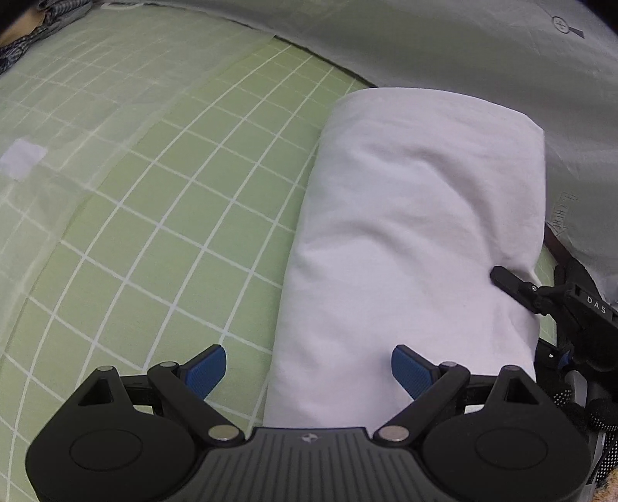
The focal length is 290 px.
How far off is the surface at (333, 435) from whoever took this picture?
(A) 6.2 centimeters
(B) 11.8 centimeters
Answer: (A)
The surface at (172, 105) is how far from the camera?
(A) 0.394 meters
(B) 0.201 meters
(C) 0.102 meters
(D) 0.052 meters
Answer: (B)
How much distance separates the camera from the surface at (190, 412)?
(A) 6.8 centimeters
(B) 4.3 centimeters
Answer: (A)
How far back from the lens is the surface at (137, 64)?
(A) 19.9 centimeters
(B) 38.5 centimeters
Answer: (A)
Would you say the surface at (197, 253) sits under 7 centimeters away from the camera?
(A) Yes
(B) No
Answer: (B)
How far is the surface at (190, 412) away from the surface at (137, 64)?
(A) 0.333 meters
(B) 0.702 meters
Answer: (A)
